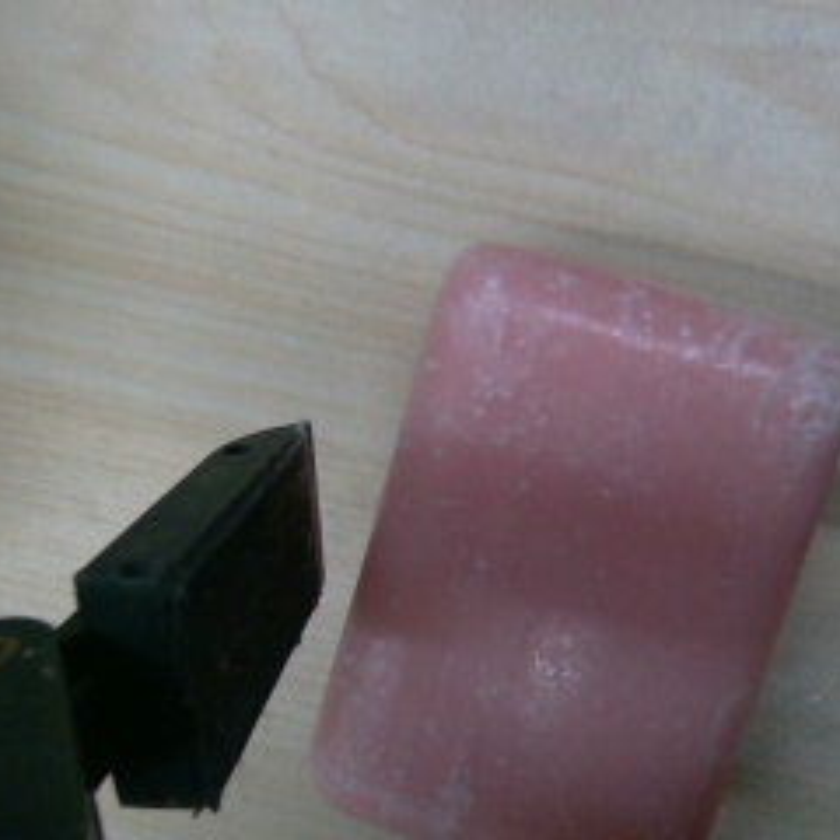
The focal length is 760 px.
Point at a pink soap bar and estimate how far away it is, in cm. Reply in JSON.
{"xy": [624, 432], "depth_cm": 8.9}
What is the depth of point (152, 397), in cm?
12.6
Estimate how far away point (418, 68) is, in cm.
11.8
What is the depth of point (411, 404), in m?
0.09
